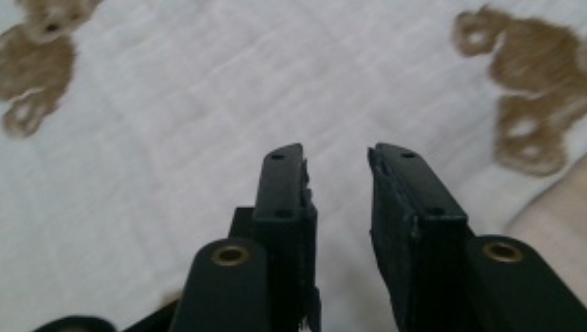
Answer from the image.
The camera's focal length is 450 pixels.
**please estimate depth for the cloth at (258, 46)
Options: 34.9cm | 17.3cm | 24.6cm | 12.2cm**
17.3cm

**Depth reading at the spot at pixel (451, 177)?
Options: 14.2cm | 8.6cm**
14.2cm

**Is the spot at pixel (370, 179) nearer the camera than the spot at pixel (210, 15), or is it the reverse?
Options: the spot at pixel (370, 179) | the spot at pixel (210, 15)**
the spot at pixel (370, 179)

**how far away is the spot at pixel (129, 7) from the camera in this shot
Options: 11.8cm | 7.3cm | 19.1cm**
19.1cm

**Could you estimate how far the spot at pixel (349, 71) is from the camera?
Options: 10.7cm | 16.3cm**
16.3cm

